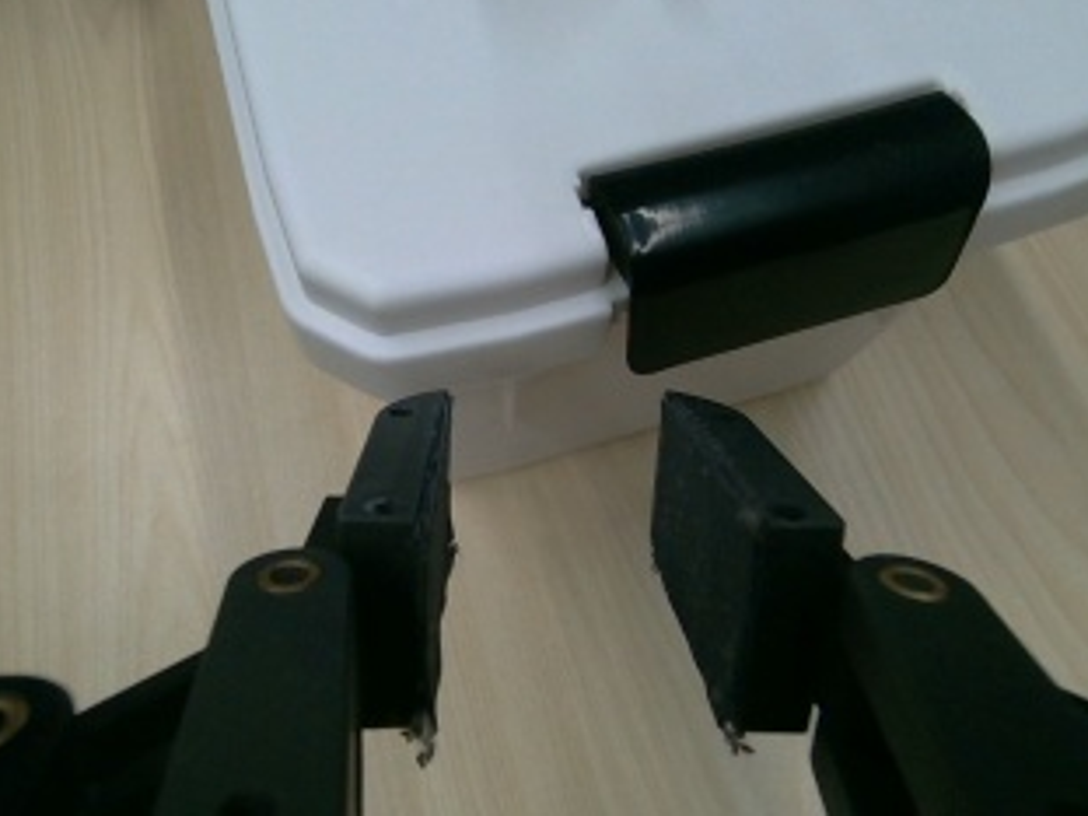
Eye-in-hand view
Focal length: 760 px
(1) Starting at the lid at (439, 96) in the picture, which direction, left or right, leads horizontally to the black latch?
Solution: right
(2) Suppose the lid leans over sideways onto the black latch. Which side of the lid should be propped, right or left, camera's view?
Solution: right
